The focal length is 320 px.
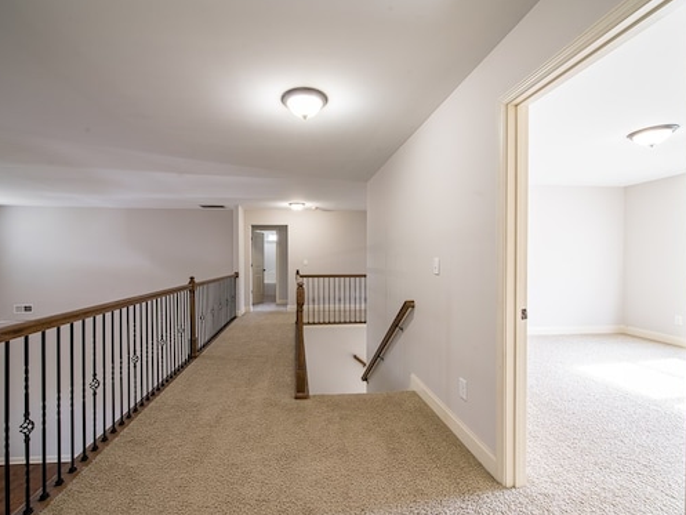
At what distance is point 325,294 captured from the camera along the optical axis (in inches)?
305

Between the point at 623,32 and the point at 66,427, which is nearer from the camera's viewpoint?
the point at 623,32

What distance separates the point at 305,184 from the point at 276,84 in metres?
2.82

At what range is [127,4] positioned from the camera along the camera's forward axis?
1.39 m

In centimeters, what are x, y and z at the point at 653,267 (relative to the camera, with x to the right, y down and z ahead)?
(473, 16, 534)

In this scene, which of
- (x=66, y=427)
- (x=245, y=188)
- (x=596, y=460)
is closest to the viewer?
(x=596, y=460)

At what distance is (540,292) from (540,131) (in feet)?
10.3

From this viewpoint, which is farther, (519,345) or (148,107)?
(148,107)

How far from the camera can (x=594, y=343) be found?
5077 mm

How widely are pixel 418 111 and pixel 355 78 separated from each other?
0.68m

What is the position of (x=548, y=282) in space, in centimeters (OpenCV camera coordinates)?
(340, 42, 567)

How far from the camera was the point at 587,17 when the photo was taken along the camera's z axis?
130 cm

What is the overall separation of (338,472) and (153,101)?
2.72 metres

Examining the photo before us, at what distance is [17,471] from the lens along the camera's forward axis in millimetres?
4945

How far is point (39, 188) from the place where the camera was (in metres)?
4.80

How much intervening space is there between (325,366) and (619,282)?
5283mm

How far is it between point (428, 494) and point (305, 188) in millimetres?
4407

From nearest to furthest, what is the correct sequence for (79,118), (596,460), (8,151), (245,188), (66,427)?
(596,460)
(79,118)
(8,151)
(245,188)
(66,427)

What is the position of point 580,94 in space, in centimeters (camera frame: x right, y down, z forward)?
(179, -125, 263)

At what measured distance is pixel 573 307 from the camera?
224 inches

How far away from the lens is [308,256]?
7890 millimetres

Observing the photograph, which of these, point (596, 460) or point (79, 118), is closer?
point (596, 460)

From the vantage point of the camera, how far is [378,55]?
186 cm
